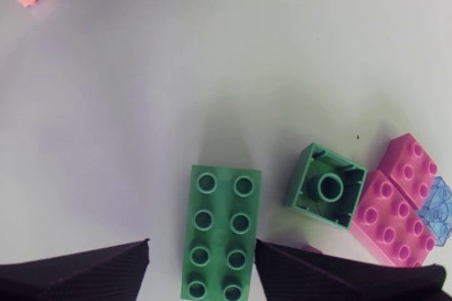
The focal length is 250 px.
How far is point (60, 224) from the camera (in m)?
0.14
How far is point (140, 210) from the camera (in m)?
0.13
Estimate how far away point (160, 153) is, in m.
0.13
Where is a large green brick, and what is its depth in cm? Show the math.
Pixel: (223, 194)
Edge pixels: (185, 232), (255, 238)
Span in pixels = sqrt((255 - 185)^2 + (238 - 232)^2) = 70 px
Real span ≈ 3.1 cm
Depth = focal length * real span / span in pixels = 250 * 3.1 / 70 = 11.1 cm
